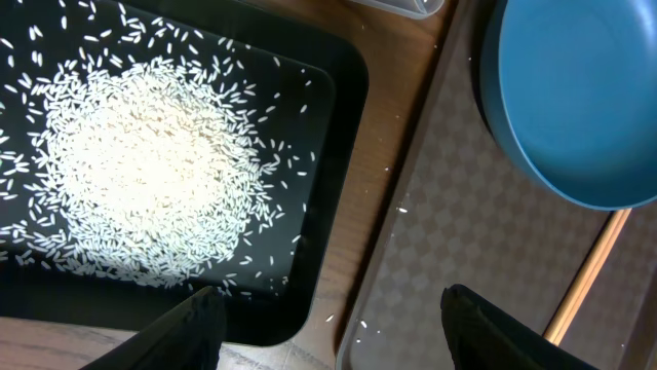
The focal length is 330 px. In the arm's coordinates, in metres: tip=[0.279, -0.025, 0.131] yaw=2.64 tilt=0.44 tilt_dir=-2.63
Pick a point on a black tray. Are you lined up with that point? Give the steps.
Black tray: pixel (48, 296)
Going straight down, the gripper lands at: (280, 216)
Gap right in the picture ~ -0.137 m
Gap up in the picture ~ -0.042 m
Picture right, in the arm's axes = (cos(yaw), sin(yaw)) = (cos(2.64), sin(2.64)) = (-0.877, 0.481)
Picture up, in the arm's axes = (-sin(yaw), cos(yaw)) = (-0.481, -0.877)
Move = gap right * picture right + gap up * picture up = -0.137 * (-0.877, 0.481) + (-0.042) * (-0.481, -0.877) = (0.140, -0.029) m
New position = tip + move = (0.279, -0.025) + (0.140, -0.029) = (0.419, -0.054) m
Distance to move = sqrt(0.140**2 + (-0.029)**2) = 0.143 m
Lined up (within 0.02 m)? 0.143 >= 0.02, so no
